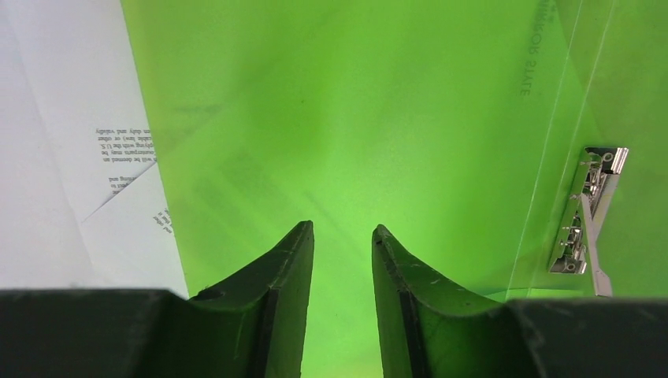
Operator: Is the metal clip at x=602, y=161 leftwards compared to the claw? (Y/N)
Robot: N
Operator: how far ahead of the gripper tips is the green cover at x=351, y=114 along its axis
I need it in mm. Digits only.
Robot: 82
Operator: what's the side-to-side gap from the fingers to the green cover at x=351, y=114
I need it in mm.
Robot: right: 7
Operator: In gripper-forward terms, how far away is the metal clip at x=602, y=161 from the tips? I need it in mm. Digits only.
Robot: 76
